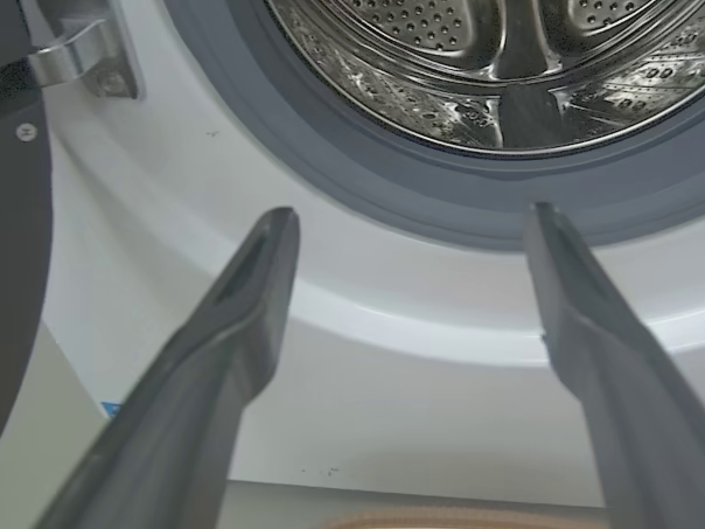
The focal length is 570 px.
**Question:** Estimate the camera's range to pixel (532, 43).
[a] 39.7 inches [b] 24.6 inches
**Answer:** b

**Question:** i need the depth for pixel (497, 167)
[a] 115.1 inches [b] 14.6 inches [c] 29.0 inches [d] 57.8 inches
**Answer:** b

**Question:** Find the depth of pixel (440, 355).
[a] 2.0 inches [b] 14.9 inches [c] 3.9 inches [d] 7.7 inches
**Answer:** b

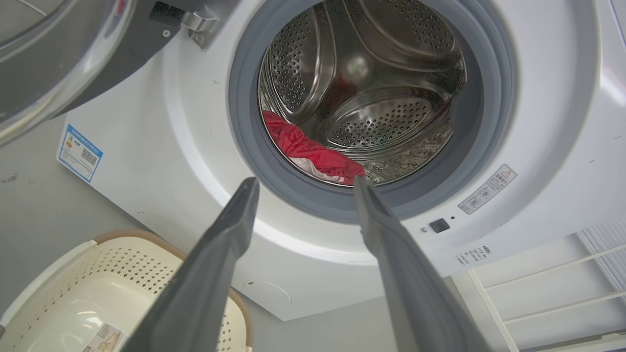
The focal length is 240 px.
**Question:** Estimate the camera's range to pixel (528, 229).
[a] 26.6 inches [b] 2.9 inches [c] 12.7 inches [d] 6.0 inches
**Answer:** c

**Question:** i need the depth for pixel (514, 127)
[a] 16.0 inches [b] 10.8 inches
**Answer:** b

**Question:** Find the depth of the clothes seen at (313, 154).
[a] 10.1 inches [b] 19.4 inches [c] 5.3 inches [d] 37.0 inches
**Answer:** b

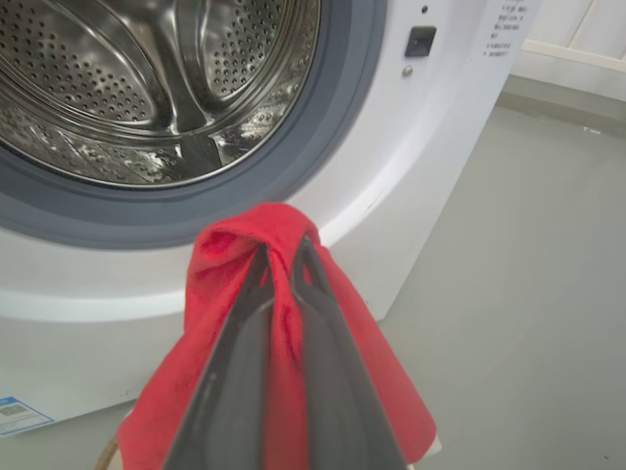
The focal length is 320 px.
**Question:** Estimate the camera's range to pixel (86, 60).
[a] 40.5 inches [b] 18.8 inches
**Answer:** b

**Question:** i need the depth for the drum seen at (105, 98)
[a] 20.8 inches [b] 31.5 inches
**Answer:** a

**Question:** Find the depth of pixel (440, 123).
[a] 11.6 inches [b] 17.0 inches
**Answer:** a

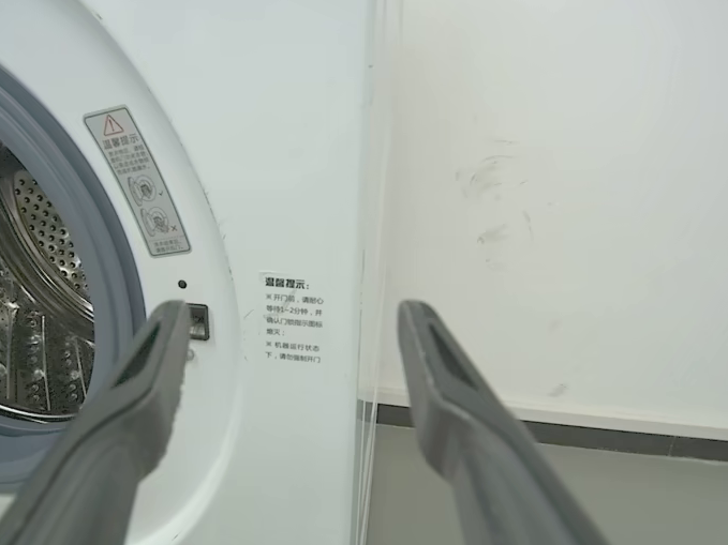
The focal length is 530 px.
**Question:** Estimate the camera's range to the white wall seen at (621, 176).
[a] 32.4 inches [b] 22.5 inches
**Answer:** a

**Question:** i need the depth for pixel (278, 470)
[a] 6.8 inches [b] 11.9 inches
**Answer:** b

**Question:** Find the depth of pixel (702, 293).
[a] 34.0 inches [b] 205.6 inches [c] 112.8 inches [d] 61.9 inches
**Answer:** a

